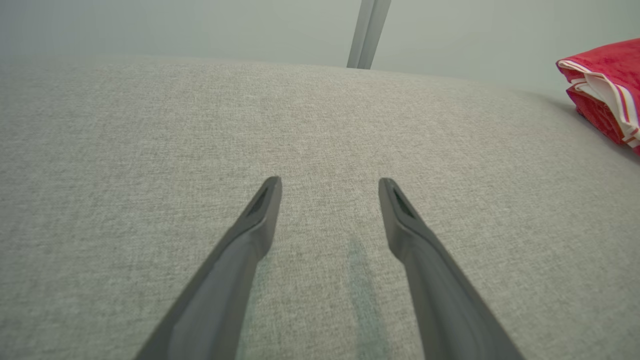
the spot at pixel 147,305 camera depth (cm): 9
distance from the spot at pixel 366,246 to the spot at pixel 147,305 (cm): 10
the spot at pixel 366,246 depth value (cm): 13
